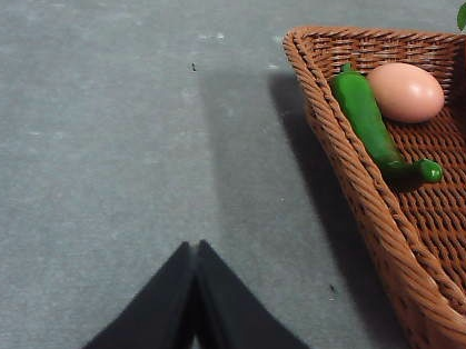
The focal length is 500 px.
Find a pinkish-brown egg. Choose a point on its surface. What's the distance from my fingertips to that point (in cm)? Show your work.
Where the fingertips would meet: pixel (199, 255), depth ≈ 12.3 cm
Pinkish-brown egg: pixel (407, 93), depth ≈ 37.2 cm
Ahead = object depth − fingertip depth = 37.2 − 12.3 = 24.9 cm
Right of the fingertips ≈ 15.5 cm
Down from the fingertips ≈ -5.9 cm
Total distance = √(ahead² + right² + down²) = √(24.9² + 15.5² + (-5.9)²) = 29.9 cm
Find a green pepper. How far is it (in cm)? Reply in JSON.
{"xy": [354, 93], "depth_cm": 36.3}
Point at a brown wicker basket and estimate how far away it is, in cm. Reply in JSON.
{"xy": [455, 245], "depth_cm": 28.6}
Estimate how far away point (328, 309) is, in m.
0.256
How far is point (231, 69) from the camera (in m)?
0.480
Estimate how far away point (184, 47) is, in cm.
51.4
